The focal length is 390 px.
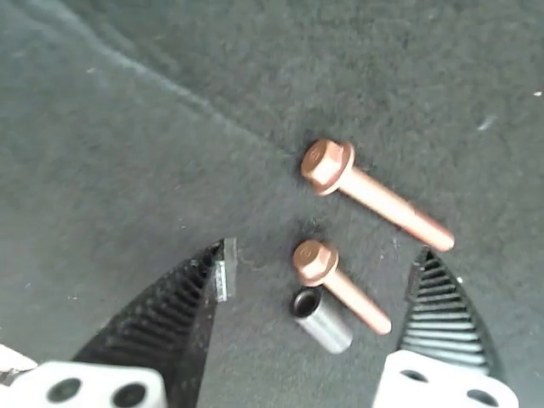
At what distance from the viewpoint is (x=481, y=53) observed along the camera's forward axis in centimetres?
10.5

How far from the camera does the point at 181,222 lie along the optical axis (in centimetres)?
15.0

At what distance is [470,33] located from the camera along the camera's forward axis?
0.337 ft

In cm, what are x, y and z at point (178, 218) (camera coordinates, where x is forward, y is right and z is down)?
(14.9, -3.4, 0.7)

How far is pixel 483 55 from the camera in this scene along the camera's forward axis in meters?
0.10

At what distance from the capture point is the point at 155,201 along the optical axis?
0.15m

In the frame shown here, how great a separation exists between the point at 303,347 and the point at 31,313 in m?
0.13

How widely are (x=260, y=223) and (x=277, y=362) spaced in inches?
3.39

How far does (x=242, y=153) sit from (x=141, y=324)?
0.06 m

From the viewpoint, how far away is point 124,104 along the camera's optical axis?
0.13 meters

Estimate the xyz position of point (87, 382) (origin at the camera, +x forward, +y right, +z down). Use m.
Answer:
(0.071, -0.033, 0.034)

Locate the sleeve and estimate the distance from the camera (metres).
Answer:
(323, 319), 0.164 metres

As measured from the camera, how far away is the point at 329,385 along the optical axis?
198mm

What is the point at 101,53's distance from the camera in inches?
4.67

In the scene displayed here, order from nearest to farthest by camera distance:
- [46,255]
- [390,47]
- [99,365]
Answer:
[99,365]
[390,47]
[46,255]

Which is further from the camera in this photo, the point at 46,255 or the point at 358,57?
the point at 46,255

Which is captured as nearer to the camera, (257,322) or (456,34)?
(456,34)
